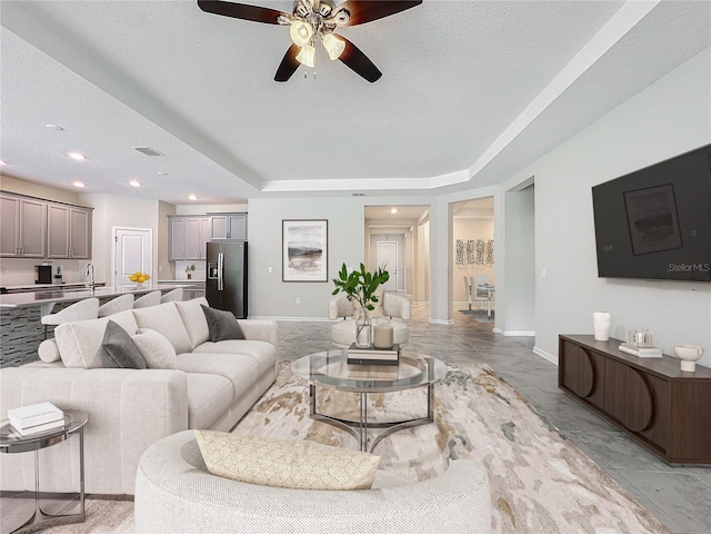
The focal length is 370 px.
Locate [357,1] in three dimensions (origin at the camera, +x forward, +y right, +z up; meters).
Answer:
(2.05, 0.01, 1.45)

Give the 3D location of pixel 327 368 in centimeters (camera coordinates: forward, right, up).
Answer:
(261, -20, -71)

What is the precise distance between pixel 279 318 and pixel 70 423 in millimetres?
6277

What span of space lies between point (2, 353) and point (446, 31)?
15.5ft

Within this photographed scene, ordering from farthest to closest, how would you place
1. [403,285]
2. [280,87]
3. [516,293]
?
[403,285] → [516,293] → [280,87]

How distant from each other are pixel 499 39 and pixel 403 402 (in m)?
2.89

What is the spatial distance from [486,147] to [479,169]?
0.59 meters

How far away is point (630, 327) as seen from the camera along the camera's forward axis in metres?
3.13

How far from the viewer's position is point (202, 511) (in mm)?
701

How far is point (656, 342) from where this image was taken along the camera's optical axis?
2822 millimetres

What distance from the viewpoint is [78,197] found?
297 inches

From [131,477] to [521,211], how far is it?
626 centimetres

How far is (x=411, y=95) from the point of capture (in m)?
3.53

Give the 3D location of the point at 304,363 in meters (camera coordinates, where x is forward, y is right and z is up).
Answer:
(2.78, -0.38, -0.72)

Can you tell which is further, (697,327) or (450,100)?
(450,100)

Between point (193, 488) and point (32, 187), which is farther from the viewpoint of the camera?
point (32, 187)

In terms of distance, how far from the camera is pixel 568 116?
3.48m

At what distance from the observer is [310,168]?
6.24m

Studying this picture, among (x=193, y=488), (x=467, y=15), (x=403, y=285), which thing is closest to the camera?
(x=193, y=488)

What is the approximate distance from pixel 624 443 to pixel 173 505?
288 cm

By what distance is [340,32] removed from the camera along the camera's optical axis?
2674 mm

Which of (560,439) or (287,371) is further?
(287,371)

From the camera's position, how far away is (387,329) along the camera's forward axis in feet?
9.32
